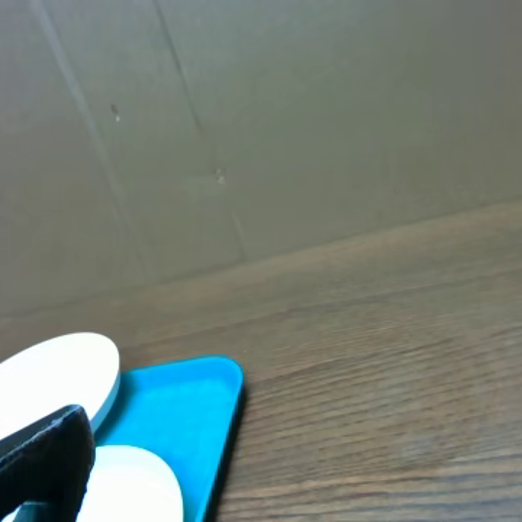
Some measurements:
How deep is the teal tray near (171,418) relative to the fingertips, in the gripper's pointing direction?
0.230 m
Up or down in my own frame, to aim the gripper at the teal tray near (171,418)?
down
